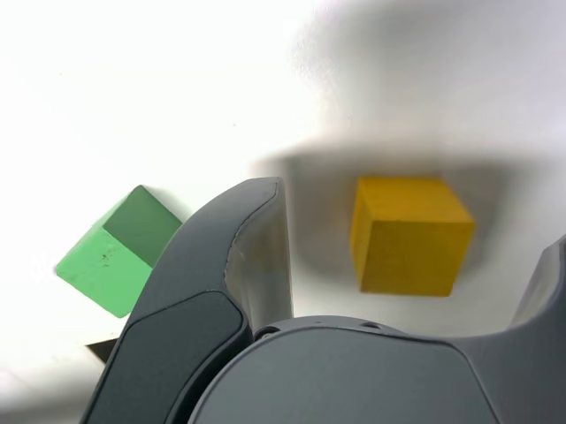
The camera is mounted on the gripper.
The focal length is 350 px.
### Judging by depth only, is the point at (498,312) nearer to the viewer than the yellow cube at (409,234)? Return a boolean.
False

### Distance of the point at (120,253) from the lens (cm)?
14.8 cm.

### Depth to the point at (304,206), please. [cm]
17.8 cm.

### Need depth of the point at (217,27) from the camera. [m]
0.137 m.

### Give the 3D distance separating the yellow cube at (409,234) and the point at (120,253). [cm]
12.0 cm.

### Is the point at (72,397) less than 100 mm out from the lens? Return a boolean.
False

